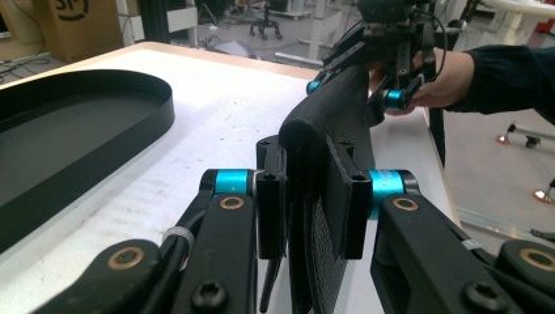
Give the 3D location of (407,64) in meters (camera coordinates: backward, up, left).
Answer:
(-0.242, 0.079, -0.111)

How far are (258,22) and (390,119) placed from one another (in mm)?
3318

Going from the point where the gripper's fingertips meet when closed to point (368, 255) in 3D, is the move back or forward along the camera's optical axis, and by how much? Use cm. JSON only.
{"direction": "forward", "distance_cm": 8.2}

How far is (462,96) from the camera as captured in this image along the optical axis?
1.103ft

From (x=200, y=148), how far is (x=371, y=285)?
0.633ft

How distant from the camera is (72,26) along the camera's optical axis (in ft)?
6.621

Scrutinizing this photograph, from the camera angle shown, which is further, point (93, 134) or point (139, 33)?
point (139, 33)

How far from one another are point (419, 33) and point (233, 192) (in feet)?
0.868

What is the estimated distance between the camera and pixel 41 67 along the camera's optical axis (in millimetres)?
2005

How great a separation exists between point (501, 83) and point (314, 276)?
36.2cm

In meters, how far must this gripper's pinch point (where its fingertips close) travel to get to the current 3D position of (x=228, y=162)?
0.163

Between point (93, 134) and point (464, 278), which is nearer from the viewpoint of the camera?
point (464, 278)

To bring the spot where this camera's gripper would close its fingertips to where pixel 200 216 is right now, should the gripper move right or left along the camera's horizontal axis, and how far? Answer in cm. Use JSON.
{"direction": "left", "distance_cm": 3.0}

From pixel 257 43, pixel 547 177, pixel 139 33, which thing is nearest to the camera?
pixel 547 177

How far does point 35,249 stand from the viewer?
6.95 inches

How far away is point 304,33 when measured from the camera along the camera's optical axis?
3.561m

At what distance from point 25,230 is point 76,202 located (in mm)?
35

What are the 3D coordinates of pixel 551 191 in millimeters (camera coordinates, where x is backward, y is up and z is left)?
(-1416, -175, -1374)

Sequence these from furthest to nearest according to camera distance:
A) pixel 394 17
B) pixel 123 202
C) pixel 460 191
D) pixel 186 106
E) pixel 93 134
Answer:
pixel 460 191 → pixel 186 106 → pixel 93 134 → pixel 394 17 → pixel 123 202

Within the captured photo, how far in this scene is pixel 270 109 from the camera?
36.7 centimetres

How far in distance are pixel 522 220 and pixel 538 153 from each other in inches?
30.78

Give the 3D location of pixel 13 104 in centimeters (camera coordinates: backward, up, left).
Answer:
(-29.1, 5.4, 27.2)

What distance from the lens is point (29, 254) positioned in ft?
0.569

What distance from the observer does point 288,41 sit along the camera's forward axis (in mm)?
3178

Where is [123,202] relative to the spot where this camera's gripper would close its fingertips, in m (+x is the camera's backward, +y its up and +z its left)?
(-0.102, -0.027, 0.127)

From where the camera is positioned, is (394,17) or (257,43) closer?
(394,17)

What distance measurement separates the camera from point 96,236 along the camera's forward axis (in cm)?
18.8
